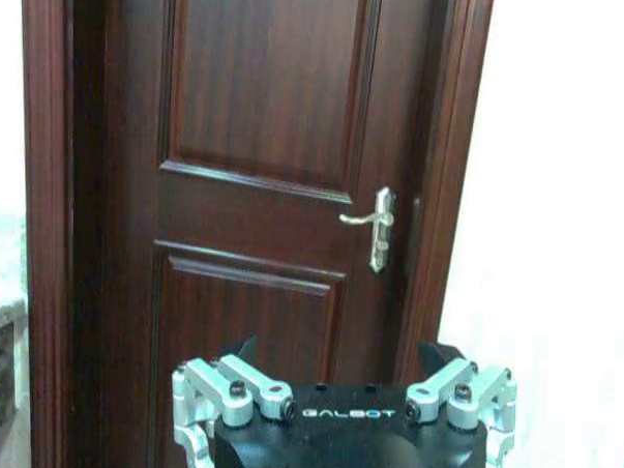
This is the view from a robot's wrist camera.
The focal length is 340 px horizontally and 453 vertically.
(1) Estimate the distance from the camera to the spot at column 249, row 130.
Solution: Approx. 73.4 centimetres.
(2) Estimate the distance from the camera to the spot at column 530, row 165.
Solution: Approx. 64.7 centimetres.
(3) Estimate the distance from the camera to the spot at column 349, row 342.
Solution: Approx. 79.2 centimetres.
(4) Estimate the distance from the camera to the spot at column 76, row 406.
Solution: Approx. 73.3 centimetres.
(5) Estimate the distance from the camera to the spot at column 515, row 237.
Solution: Approx. 66.4 centimetres.
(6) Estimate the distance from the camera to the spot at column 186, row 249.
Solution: Approx. 76.6 centimetres.
